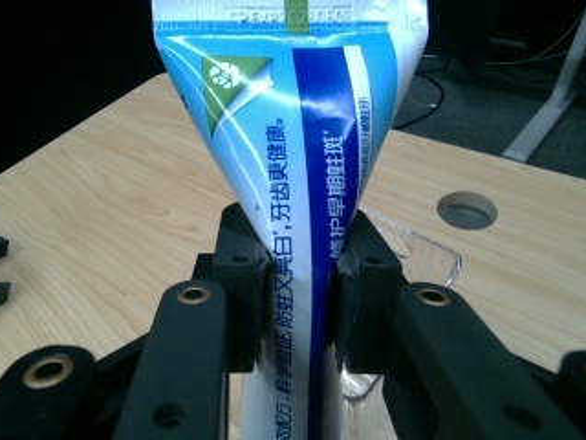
The 3D distance between the spot at pixel (293,371) and the tube seen at (301,118) comes to 5 cm.
The spot at pixel (70,208) lies at a distance from the spot at pixel (24,266) of about 9 cm.
Along the depth axis, the spot at pixel (504,43) lies beyond the spot at pixel (70,208) by 133 cm.
Seen from the camera, the spot at pixel (325,248) lies at a depth of 8 cm.
The picture puts the tube seen at (301,118) at a depth of 8 cm.
The distance separating the spot at pixel (260,142) and the spot at pixel (336,187) is roughly 2 cm.
Of the spot at pixel (24,266) and the spot at pixel (260,142), the one sitting further away is the spot at pixel (24,266).
The depth of the spot at pixel (336,187) is 8 cm.
